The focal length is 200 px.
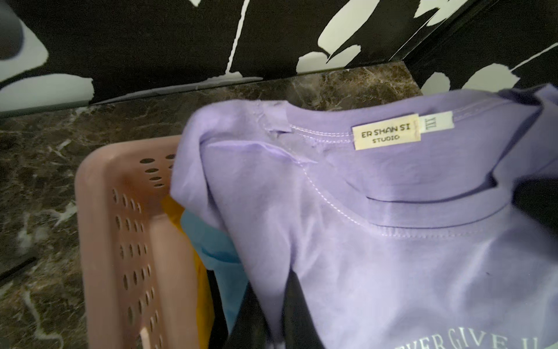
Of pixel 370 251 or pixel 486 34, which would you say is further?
pixel 486 34

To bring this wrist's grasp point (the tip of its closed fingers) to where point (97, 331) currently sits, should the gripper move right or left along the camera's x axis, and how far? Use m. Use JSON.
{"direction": "left", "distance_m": 0.075}

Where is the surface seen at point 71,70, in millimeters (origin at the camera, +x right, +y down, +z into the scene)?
(-178, -81, 171)

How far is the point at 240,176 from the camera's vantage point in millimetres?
89

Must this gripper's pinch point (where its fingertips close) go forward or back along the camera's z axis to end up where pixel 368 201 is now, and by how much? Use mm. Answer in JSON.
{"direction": "forward", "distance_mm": 28}

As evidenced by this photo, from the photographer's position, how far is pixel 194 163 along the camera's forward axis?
3.35 inches

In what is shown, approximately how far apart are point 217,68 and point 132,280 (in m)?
0.215

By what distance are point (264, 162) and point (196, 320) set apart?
0.138 m

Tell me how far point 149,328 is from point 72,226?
0.340ft

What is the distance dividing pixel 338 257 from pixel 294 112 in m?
0.080

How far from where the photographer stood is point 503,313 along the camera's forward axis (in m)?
0.115

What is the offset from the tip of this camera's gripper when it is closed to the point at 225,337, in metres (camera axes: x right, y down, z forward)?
(-0.034, 0.058, 0.039)

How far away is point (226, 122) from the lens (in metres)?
0.096

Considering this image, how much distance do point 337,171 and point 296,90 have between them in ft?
0.641

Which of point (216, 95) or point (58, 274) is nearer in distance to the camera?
point (58, 274)

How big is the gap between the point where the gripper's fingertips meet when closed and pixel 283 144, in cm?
6.5

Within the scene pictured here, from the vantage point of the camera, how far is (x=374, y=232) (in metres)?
0.120

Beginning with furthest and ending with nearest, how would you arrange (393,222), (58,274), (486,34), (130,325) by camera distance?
1. (486,34)
2. (58,274)
3. (393,222)
4. (130,325)

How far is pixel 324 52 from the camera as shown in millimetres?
299

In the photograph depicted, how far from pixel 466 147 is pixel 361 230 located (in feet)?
0.280

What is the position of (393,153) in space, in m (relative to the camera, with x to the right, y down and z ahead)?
(0.078, -0.010, 0.129)

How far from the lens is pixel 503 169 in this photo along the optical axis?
0.120 meters

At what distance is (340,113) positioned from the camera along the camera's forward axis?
0.410ft

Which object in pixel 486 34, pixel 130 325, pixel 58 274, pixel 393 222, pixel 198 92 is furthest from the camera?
pixel 486 34

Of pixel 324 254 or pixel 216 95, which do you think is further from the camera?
pixel 216 95

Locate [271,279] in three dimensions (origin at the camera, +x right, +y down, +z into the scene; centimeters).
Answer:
(-0.1, 3.8, 7.2)

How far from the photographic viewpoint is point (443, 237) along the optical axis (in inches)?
4.84
